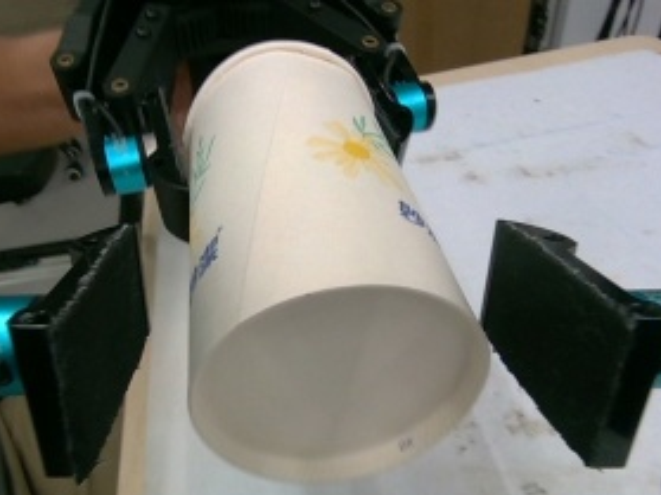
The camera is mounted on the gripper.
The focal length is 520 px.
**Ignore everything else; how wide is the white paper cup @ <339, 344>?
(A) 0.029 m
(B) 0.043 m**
(B) 0.043 m

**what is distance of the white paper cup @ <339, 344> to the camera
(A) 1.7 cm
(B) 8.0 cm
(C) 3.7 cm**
(B) 8.0 cm

